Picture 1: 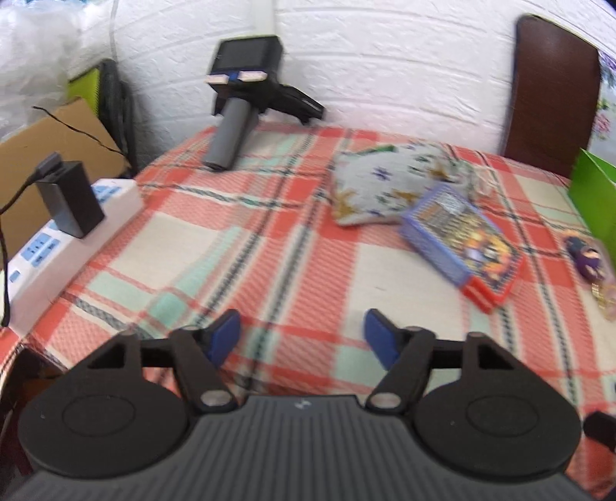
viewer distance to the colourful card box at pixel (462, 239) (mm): 164
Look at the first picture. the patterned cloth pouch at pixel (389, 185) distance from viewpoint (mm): 199
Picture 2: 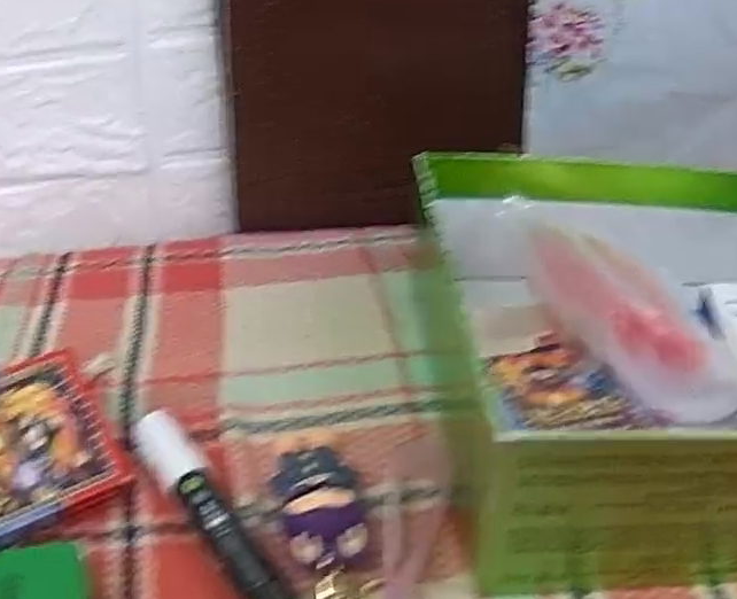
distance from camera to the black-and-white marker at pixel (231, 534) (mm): 255
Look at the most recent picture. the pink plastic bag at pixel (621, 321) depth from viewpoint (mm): 307
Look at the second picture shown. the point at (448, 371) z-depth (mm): 302
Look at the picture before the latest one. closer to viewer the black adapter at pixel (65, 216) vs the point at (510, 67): black adapter at pixel (65, 216)
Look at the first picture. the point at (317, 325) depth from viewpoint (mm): 151
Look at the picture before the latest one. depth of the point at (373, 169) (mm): 206
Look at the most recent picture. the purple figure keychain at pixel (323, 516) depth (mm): 258
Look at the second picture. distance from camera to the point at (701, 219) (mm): 405
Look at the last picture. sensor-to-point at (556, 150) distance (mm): 487
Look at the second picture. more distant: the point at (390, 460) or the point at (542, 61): point at (542, 61)
